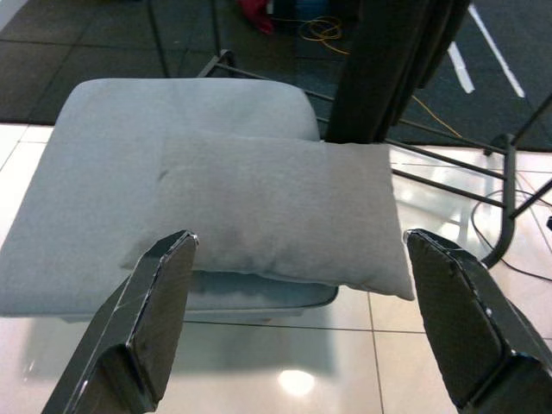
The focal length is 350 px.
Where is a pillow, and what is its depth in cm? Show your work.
Location: (276, 216)
Opposite edges: (157, 194), (398, 222)
Apparent size = √((398 - 157)² + (222 - 194)²) = 243 px
Real size ≈ 36.9 cm
Distance = focal length × real size / apparent size = 350 × 36.9 / 243 = 53.1 cm
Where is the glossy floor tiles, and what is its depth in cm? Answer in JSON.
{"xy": [293, 379], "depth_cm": 80.7}
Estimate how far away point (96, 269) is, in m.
0.557
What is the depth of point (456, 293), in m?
0.083
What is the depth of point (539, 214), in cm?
111.2
